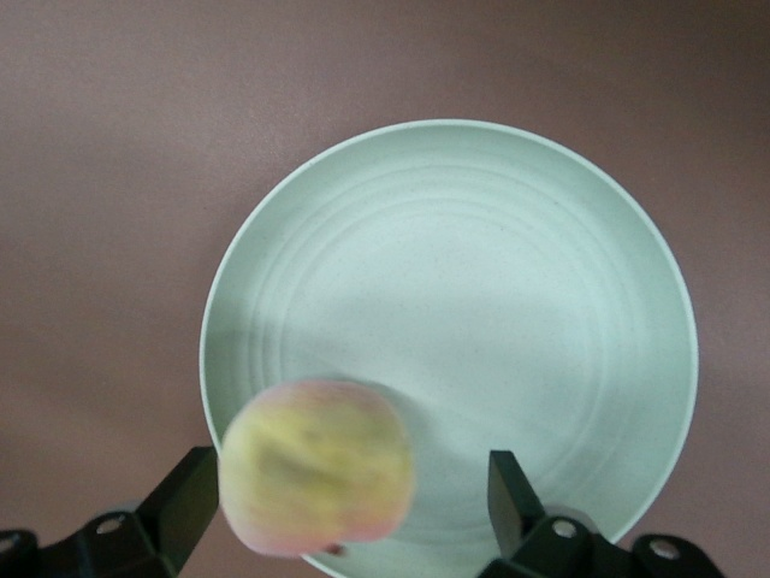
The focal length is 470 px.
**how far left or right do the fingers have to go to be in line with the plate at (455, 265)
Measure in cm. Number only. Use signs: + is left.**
-4.5

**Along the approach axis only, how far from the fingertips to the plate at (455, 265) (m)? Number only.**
0.076

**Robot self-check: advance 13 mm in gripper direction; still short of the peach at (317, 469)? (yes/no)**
yes

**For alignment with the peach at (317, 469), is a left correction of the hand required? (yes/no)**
yes

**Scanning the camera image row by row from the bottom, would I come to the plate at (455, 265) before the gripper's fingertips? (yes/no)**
no

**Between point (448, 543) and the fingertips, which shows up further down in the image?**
point (448, 543)

